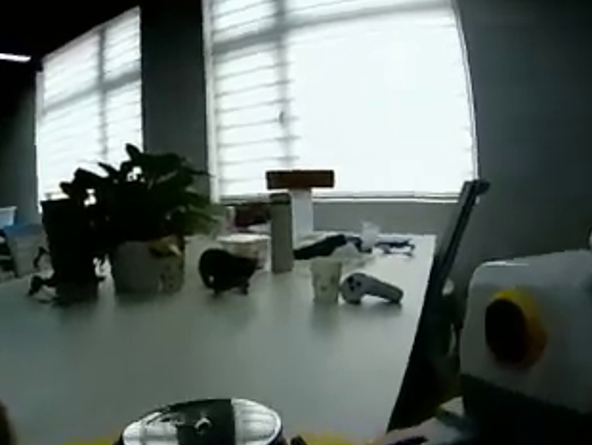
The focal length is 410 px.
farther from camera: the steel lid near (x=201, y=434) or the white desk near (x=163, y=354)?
the white desk
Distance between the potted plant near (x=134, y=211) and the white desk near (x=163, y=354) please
17.9 in
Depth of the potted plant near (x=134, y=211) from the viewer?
35.3 in
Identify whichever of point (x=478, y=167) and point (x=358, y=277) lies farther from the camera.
point (x=478, y=167)
